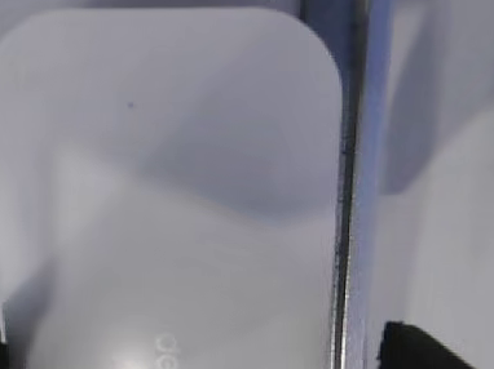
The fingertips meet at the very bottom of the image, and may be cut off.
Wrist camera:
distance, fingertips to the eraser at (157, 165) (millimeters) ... 39
